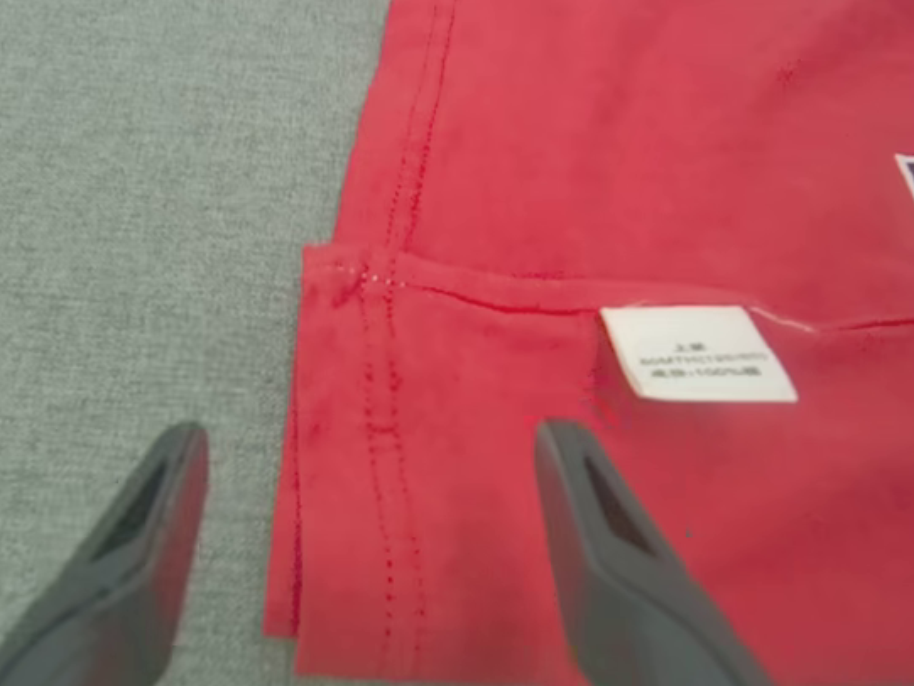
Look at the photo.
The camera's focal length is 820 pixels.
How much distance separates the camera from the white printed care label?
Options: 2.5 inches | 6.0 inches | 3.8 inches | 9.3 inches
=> 6.0 inches
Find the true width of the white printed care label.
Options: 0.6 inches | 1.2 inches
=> 1.2 inches
